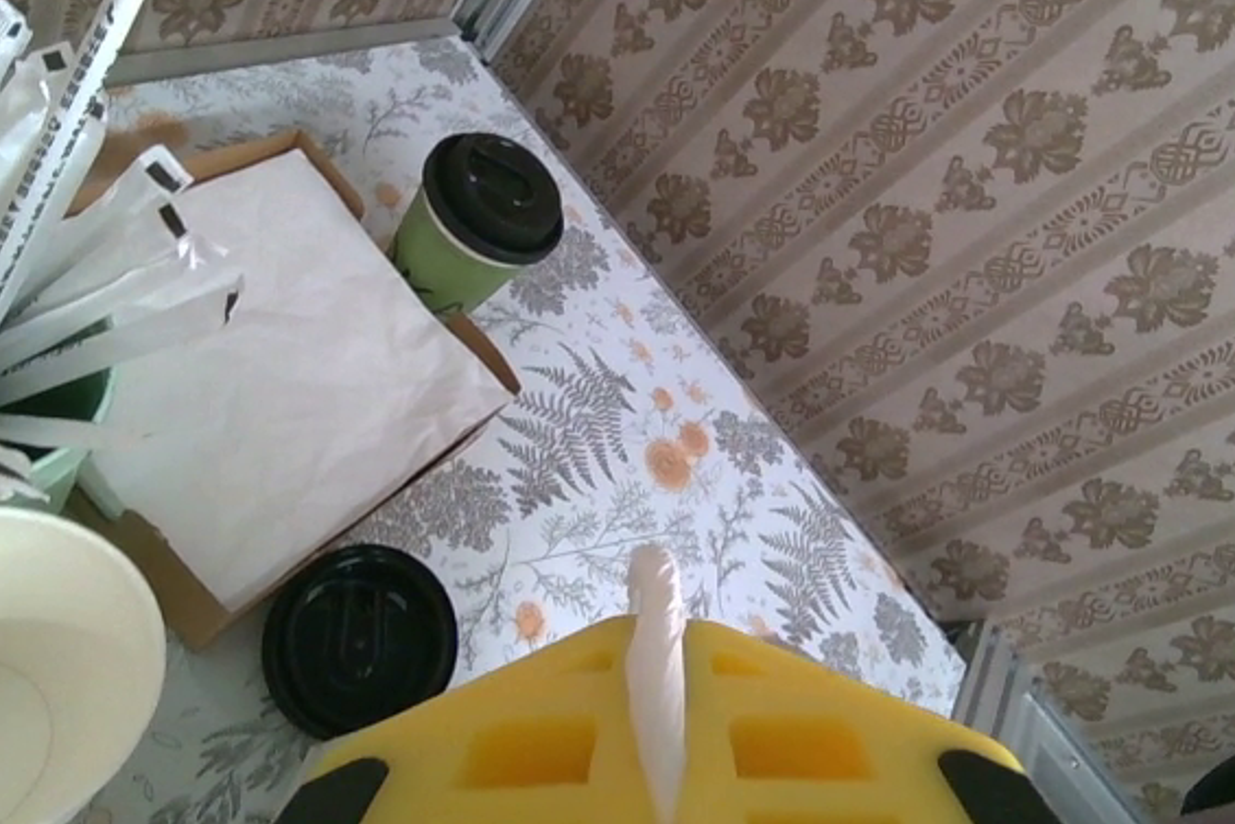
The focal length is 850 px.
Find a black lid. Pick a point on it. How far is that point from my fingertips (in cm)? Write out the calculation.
Where the fingertips would meet: at (662, 660), depth ≈ 9.4 cm
Black lid: at (363, 626), depth ≈ 40.6 cm
Forward = object depth − fingertip depth = 40.6 − 9.4 = 31.2 cm
Right of the fingertips ≈ -13.7 cm
Down from the fingertips ≈ 9.8 cm
Total distance = √(forward² + right² + down²) = √(31.2² + (-13.7)² + 9.8²) = 35.5 cm
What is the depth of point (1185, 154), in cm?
56.4
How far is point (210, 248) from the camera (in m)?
0.258
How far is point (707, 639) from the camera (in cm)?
8.5
